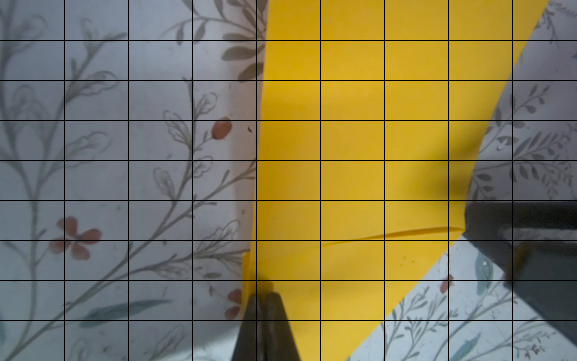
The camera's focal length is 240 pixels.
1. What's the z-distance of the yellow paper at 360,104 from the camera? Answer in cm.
About 9.3 cm.
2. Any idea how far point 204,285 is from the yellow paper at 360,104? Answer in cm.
About 8.6 cm.
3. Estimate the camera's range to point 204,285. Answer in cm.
About 9.0 cm.
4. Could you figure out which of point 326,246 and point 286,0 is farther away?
Point 326,246.
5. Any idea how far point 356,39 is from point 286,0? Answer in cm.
About 2.7 cm.
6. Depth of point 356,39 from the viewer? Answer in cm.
About 8.6 cm.
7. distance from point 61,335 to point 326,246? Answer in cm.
About 9.8 cm.
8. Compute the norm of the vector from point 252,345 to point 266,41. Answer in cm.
About 8.7 cm.
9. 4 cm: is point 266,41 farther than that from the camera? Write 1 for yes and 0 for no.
1
